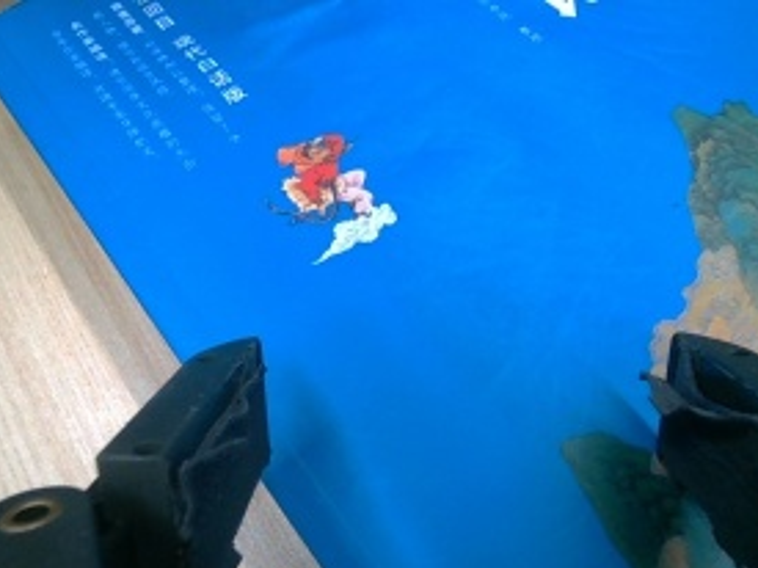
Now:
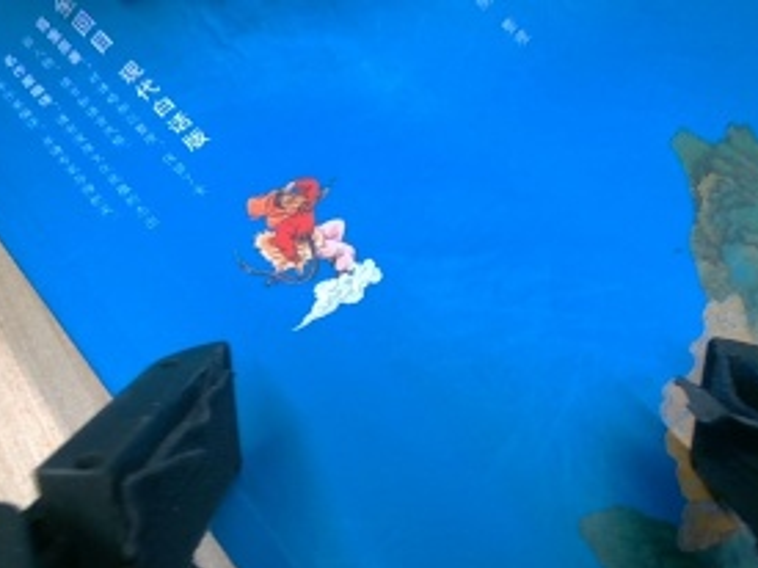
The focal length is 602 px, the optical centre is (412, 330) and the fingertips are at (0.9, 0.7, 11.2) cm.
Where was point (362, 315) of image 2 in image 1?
[377, 252]
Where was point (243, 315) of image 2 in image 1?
[269, 251]
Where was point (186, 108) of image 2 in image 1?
[227, 67]
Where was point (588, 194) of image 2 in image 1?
[586, 151]
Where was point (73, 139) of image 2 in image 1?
[122, 88]
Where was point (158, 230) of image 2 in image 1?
[194, 171]
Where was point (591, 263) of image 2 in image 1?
[585, 216]
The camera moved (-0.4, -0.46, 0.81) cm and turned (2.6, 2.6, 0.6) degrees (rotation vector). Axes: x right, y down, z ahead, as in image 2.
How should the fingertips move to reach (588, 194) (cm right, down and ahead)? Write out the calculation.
Match in image 1: (586, 151)
Lens distortion: small
With the camera's turn undone = (586, 151) rotated by (-2.6, -2.6, -0.6) degrees = (553, 181)
Disparity in x = 553 - 588 = -35 px
Pixels from centre = 553 - 412 = 141 px
Depth = (focal length · move right - pixels from centre · move ahead) / disparity = (602 · (-0.4) - 141 · 0.81) / (-35) = (-240.8 - 114.21) / (-35) = -355.01 / (-35) = 10.1 cm
Right of the camera = (x - centre x) · depth / focal length = (588 - 412) · 10.1 / 602 = 3.0 cm
Down from the camera = (y - centre y) · depth / focal length = (194 - 330) · 10.1 / 602 = -2.3 cm
Offset = (right, down, depth) - fingertips = (3.0, -2.3, 10.1) - (0.9, 0.7, 11.2) = (2.1, -3.0, -1.1) cm
Between the fingers? no
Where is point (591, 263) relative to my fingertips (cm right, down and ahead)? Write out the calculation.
Match in image 1: (585, 216)
Lens distortion: small
With the camera's turn undone = (585, 216) rotated by (-2.6, -2.6, -0.6) degrees = (554, 244)
Disparity in x = 554 - 591 = -37 px
Pixels from centre = 554 - 412 = 142 px
Depth = (focal length · move right - pixels from centre · move ahead) / disparity = (602 · (-0.4) - 142 · 0.81) / (-37) = (-240.8 - 115.02) / (-37) = -355.82 / (-37) = 9.6 cm
Right of the camera = (x - centre x) · depth / focal length = (591 - 412) · 9.6 / 602 = 2.9 cm
Down from the camera = (y - centre y) · depth / focal length = (263 - 330) · 9.6 / 602 = -1.1 cm
Offset = (right, down, depth) - fingertips = (2.9, -1.1, 9.6) - (0.9, 0.7, 11.2) = (2.0, -1.8, -1.6) cm
Between the fingers? no
